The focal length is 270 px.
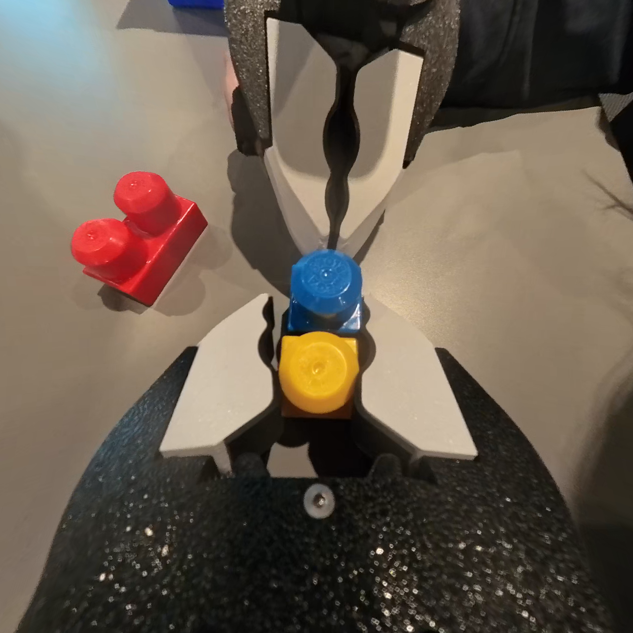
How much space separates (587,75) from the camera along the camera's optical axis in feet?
0.614

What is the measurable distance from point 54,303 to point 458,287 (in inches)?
9.35

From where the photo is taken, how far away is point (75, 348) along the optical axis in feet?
0.482

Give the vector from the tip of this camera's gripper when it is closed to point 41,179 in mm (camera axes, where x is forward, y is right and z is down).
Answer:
(40, -191, -85)

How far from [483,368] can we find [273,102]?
159 mm

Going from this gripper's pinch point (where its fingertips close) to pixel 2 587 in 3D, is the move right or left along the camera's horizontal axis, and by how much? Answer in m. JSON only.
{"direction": "left", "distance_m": 0.135}

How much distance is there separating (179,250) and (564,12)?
0.279 metres

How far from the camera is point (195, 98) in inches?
8.26

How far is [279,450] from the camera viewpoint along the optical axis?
13.1 centimetres

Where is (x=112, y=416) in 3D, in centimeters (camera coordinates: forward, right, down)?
(13.6, -10.4, 5.1)

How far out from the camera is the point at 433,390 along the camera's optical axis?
0.077 metres

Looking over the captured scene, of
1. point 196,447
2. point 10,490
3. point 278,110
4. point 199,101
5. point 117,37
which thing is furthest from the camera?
point 117,37

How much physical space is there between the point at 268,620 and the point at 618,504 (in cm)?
17.5

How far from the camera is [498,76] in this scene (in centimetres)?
18.4

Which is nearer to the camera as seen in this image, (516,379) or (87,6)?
(516,379)

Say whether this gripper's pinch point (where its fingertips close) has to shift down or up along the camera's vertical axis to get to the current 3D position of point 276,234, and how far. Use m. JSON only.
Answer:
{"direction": "up", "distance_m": 0.043}

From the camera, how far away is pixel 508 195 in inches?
7.06

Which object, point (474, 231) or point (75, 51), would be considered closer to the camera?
point (474, 231)

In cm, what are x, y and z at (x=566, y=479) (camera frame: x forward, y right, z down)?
(12.6, 11.9, 7.8)

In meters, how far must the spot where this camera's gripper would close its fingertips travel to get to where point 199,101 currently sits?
0.195

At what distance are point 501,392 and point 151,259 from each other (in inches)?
7.82

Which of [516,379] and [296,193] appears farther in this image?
[516,379]

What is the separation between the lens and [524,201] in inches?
6.99

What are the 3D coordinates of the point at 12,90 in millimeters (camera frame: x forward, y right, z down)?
(212, -243, -180)

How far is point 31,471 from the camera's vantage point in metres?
0.128

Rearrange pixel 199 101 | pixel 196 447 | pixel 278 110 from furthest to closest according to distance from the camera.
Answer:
pixel 199 101 > pixel 278 110 > pixel 196 447
